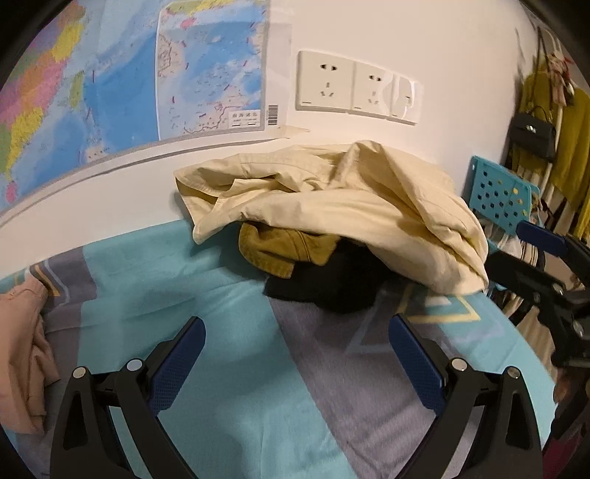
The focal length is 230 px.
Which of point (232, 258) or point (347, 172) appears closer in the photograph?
point (347, 172)

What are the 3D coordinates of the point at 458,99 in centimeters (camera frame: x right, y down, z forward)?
(41.5, -38.1, 36.0)

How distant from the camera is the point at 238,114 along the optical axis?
0.866ft

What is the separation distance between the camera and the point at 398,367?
193 millimetres

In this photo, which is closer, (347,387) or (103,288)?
(347,387)

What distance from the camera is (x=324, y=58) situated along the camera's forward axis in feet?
0.81

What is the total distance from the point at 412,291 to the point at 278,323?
0.18 meters

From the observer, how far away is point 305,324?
0.768 feet

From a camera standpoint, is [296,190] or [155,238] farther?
[155,238]

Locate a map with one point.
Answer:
(129,81)

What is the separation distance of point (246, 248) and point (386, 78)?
37.7cm

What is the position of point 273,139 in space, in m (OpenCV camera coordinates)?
(-0.028, -0.164, 0.306)

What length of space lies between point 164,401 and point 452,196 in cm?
32.1

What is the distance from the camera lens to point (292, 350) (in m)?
0.21

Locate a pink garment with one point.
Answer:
(22, 354)

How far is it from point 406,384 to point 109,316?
341 millimetres

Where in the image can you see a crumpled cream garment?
(332,206)

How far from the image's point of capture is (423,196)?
19.5cm

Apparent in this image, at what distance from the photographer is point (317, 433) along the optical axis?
5.68 inches

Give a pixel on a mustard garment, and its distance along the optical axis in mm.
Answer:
(284, 251), 188 mm

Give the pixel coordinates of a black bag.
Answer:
(533, 135)

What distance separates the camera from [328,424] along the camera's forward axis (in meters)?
0.15
